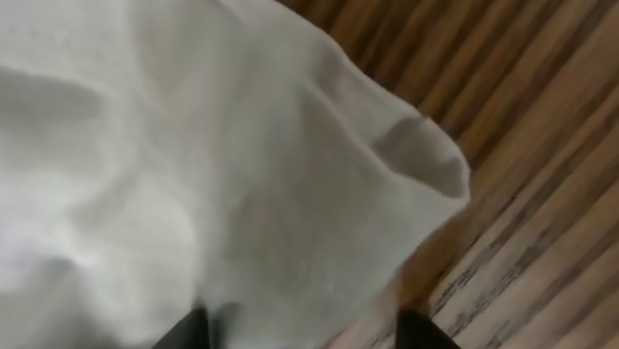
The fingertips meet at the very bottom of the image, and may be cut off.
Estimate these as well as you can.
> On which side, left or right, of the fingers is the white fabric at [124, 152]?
Left
